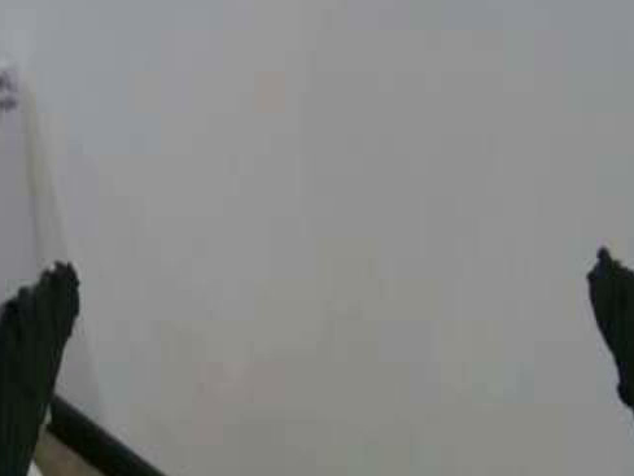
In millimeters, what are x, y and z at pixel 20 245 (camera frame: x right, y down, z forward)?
(-406, 8, 849)

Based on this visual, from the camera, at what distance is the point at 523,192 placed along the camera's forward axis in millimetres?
453

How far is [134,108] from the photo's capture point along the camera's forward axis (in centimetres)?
70.2

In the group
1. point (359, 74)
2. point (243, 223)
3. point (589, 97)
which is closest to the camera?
point (589, 97)

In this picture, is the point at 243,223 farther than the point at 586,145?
Yes

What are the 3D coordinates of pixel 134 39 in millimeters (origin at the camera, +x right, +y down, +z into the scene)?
(-196, -158, 680)

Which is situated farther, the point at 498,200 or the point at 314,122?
the point at 314,122

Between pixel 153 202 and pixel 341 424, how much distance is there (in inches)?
11.26

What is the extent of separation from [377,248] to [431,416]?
116 mm

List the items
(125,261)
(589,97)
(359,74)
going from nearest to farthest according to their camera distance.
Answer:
(589,97) → (359,74) → (125,261)

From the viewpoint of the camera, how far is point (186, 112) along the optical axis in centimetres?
65.1

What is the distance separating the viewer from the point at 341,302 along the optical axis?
0.57 metres

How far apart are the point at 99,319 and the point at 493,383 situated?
53.8 centimetres

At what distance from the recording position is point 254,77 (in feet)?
1.92

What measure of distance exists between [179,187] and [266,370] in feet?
0.57

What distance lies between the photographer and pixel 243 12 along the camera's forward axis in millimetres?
580

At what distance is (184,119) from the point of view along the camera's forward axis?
2.145 feet

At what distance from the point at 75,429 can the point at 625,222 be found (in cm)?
75.9

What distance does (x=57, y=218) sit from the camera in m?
0.84

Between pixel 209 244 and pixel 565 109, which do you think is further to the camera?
pixel 209 244

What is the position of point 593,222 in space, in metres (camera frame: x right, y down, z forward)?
(0.181, -0.007, 0.428)

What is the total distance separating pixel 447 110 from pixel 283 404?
0.944ft

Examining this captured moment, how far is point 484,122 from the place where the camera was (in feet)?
1.52
